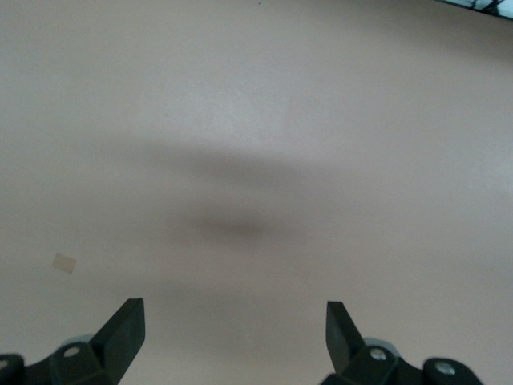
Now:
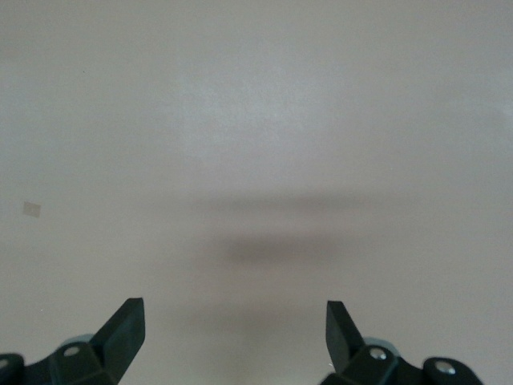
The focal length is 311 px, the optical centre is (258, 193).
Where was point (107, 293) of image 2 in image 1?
[138, 371]
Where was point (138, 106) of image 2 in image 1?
[225, 169]
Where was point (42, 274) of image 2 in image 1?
[63, 340]
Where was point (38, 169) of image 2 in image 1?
[83, 219]
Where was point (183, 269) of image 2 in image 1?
[235, 356]
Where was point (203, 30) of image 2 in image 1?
[322, 99]
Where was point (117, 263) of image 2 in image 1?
[159, 339]
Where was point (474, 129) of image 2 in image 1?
out of view
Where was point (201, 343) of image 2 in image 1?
out of view
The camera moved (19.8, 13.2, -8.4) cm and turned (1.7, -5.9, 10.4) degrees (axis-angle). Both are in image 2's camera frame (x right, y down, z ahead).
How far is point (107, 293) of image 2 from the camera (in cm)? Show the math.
Same point in image 1: (138, 371)
Lens distortion: small
With the camera's turn undone = (138, 371) rotated by (-1.7, 5.9, -10.4) degrees = (206, 394)
Parallax in y = 394 - 293 = 101 px
Pixels from centre = 394 - 193 = 201 px
Depth = (focal length * move down - pixels from centre * move ahead) / parallax = (311 * 13.2 - 201 * (-8.4)) / 101 = (4105.2 - (-1688.4)) / 101 = 5793.6 / 101 = 57.4 cm
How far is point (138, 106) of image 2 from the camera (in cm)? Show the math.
Same point in image 1: (225, 169)
Lens distortion: small
With the camera's turn undone = (225, 169) rotated by (-1.7, 5.9, -10.4) degrees = (254, 182)
Parallax in x = 254 - 138 = 116 px
Pixels from centre = 254 - 258 = -4 px
Depth = (focal length * move right - pixels from centre * move ahead) / parallax = (311 * 19.8 - (-4) * (-8.4)) / 116 = (6157.8 - 33.6) / 116 = 6124.2 / 116 = 52.8 cm
